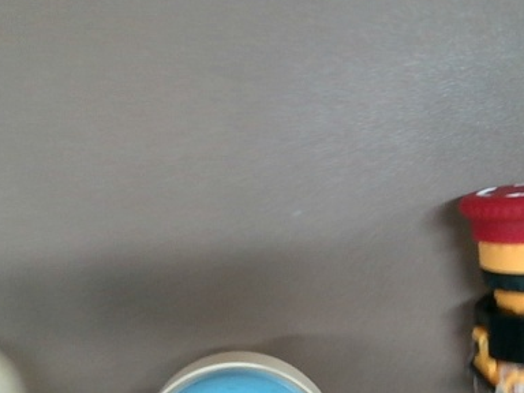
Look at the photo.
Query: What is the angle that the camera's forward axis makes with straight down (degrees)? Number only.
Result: 2
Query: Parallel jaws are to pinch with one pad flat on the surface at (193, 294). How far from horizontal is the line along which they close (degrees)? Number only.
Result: 90
